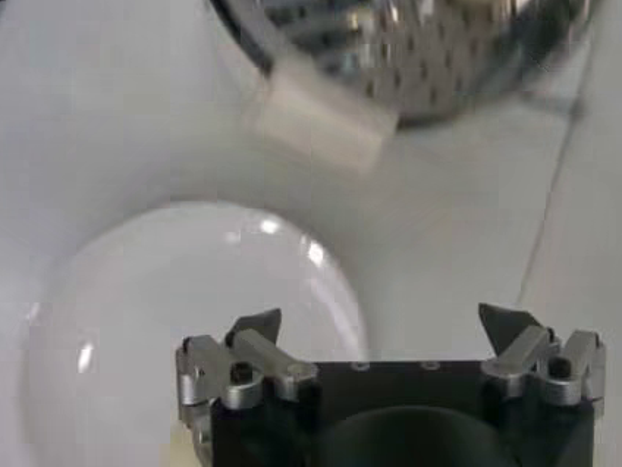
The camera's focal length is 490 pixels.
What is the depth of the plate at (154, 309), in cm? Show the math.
Real span ≈ 29.1 cm
Edge pixels: (29, 404), (323, 247)
Span in pixels = sqrt((323 - 29)^2 + (404 - 247)^2) = 333 px
Depth = focal length * real span / span in pixels = 490 * 29.1 / 333 = 42.8 cm
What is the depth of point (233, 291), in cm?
47.2
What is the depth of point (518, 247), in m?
0.568
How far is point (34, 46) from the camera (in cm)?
42.8
